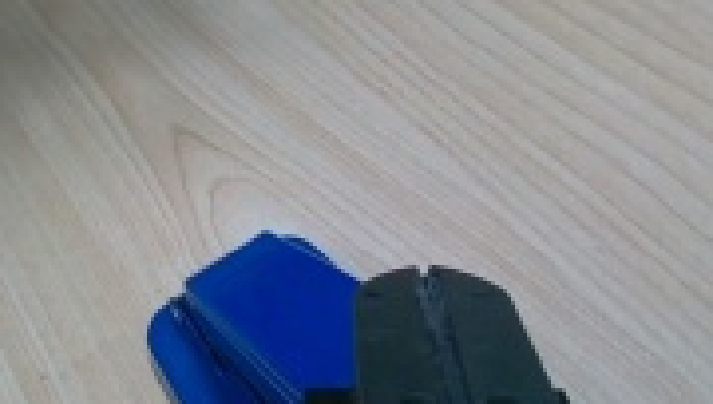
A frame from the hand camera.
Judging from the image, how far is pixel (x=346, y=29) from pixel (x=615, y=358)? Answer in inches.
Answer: Around 5.9 inches.
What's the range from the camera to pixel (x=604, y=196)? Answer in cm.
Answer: The camera is 22.8 centimeters from pixel (x=604, y=196).
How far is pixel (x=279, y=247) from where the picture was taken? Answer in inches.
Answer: Estimated at 7.6 inches.
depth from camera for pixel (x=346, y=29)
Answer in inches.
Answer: Looks like 11.6 inches.
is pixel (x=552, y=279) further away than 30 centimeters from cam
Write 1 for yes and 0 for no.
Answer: 0
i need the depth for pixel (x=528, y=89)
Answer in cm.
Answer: I'd say 26.1 centimeters.
